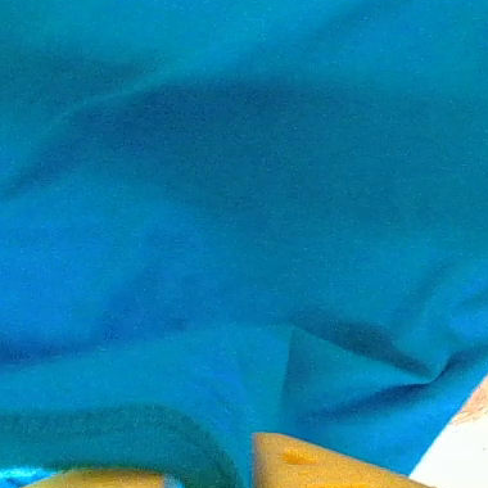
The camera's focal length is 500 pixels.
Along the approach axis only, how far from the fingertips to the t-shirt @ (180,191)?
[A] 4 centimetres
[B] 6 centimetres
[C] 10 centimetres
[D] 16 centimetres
D
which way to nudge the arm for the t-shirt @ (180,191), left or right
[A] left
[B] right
A
